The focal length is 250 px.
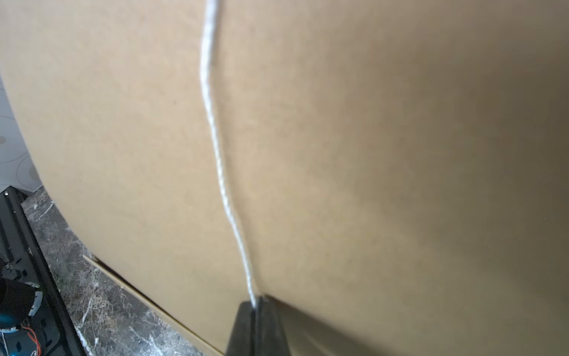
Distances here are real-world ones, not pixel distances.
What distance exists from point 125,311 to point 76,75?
1.430 feet

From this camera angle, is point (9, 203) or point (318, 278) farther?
point (9, 203)

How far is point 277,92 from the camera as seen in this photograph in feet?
0.152

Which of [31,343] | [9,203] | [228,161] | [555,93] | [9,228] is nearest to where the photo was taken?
[555,93]

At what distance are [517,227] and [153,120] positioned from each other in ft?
0.258

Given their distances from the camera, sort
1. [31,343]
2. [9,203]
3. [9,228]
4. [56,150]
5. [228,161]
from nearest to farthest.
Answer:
[228,161]
[56,150]
[31,343]
[9,228]
[9,203]

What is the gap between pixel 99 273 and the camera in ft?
1.368

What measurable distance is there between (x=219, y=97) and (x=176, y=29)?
0.047 feet

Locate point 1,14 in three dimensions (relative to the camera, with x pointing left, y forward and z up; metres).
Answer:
(0.085, 0.066, 0.046)

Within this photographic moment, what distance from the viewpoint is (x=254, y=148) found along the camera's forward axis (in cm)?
5.5

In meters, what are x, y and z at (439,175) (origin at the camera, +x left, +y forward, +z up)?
(-0.026, 0.046, 0.000)

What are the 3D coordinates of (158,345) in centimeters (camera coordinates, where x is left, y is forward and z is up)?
(18.6, 35.9, -22.7)

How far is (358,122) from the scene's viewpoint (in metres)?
0.045

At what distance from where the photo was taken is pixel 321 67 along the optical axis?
4.2 cm

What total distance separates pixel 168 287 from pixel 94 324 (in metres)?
0.386

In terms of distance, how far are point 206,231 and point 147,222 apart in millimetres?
32

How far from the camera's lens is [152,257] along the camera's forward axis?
0.374 ft

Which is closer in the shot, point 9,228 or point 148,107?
point 148,107

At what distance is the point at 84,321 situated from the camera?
381 mm

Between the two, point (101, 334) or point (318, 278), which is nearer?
point (318, 278)

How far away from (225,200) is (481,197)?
0.055 meters

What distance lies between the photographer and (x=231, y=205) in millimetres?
71

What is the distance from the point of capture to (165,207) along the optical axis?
3.37 inches
